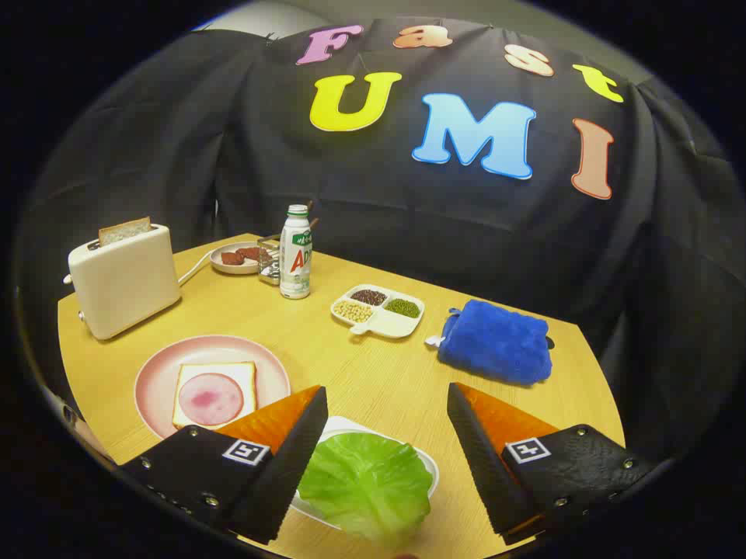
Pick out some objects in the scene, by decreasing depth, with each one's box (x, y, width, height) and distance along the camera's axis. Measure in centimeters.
1. colorful foam letter: [412, 93, 124, 86], 51.6 cm
2. white bottle: [279, 204, 33, 95], 45.1 cm
3. white divided tray: [329, 284, 96, 55], 43.6 cm
4. blue towel: [438, 300, 114, 85], 35.3 cm
5. white bread slice: [173, 362, 84, 68], 25.7 cm
6. white divided tray: [291, 416, 148, 113], 23.9 cm
7. toast slice: [173, 362, 84, 68], 20.6 cm
8. ham slice: [178, 373, 66, 52], 20.4 cm

